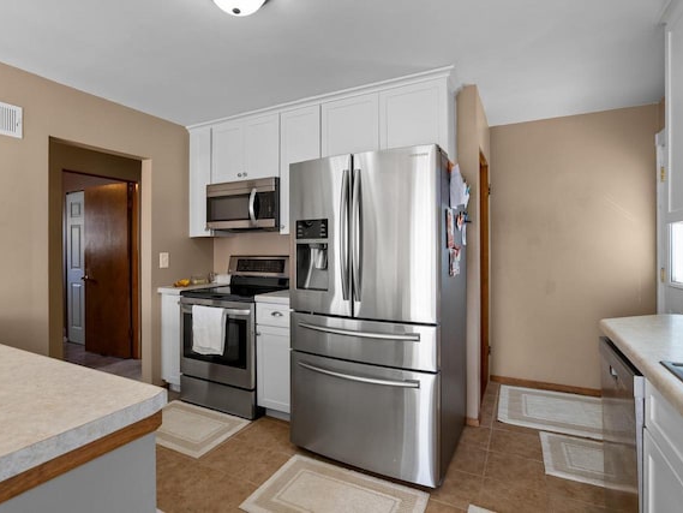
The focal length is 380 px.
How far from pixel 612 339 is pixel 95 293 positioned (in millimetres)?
5056

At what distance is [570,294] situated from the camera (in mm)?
3385

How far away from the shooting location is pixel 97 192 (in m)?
4.49

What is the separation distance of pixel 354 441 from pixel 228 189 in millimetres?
2311

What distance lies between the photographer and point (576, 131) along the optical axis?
11.0ft

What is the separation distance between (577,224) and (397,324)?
2.31m

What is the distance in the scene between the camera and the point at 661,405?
1.13 metres

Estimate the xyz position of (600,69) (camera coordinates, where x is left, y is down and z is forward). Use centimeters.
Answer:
(-171, -123, 252)

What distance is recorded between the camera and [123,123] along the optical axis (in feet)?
9.95

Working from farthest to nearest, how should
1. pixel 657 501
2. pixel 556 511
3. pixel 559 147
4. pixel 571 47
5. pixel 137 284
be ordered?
pixel 137 284
pixel 559 147
pixel 571 47
pixel 556 511
pixel 657 501

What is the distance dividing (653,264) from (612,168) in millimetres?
861

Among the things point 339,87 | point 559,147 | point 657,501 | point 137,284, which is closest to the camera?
point 657,501

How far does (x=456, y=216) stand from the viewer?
2.35 meters

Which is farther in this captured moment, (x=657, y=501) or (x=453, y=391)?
(x=453, y=391)

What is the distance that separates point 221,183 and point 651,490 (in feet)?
10.9

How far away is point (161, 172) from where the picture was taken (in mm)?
3358

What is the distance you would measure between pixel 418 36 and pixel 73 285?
5039 millimetres

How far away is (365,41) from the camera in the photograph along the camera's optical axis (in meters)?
2.14

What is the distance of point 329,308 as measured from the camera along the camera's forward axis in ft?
7.30

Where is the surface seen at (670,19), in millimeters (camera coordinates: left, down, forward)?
(-1572, -1131, 1837)

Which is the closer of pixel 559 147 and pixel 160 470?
pixel 160 470

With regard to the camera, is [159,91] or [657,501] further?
[159,91]

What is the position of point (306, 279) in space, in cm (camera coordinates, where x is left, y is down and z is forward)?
(22, 14, 238)
